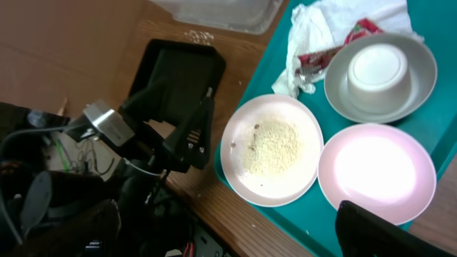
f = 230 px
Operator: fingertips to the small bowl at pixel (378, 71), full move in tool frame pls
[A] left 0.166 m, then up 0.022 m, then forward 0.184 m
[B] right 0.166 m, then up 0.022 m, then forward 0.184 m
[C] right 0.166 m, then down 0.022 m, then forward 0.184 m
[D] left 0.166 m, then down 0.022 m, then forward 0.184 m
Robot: B
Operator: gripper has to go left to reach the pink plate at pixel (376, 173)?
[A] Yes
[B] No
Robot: B
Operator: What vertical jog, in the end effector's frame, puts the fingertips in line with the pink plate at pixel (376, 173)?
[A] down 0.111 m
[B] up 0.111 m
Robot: A
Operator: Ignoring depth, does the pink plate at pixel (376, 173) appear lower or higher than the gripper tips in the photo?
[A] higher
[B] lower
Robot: A
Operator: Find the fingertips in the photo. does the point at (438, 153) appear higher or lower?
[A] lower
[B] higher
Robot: B
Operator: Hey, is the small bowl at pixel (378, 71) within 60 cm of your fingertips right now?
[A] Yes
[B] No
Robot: A
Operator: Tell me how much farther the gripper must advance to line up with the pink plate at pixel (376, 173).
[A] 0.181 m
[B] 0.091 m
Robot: A
